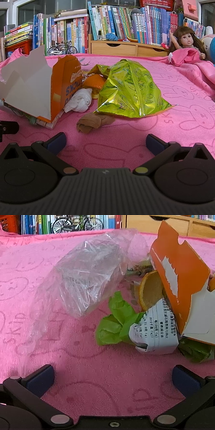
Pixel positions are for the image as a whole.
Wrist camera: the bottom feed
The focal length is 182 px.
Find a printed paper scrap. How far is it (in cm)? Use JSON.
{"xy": [157, 328], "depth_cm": 12.5}
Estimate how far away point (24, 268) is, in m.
0.328
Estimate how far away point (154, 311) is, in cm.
13.2
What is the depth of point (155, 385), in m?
0.142
